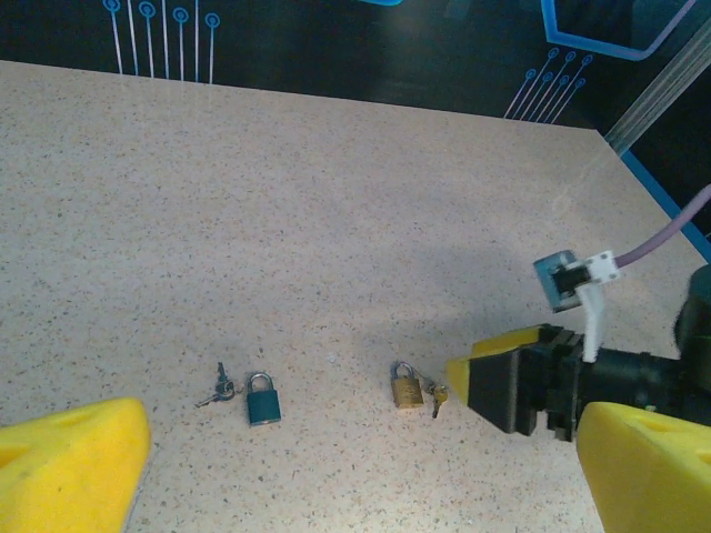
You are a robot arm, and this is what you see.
How far into the scene is point column 603, row 272, counting from the camera (cm)? A rough figure will do. Digits only.
29

Which is nearer to us in this shot, point column 557, row 275 or point column 199, row 281?
point column 557, row 275

I'd like to know the distance between point column 199, row 281 and point column 403, row 486. (Unit: cm) A rough figure will do. Digits only.
26

closer one? point column 403, row 486 / point column 462, row 16
point column 403, row 486

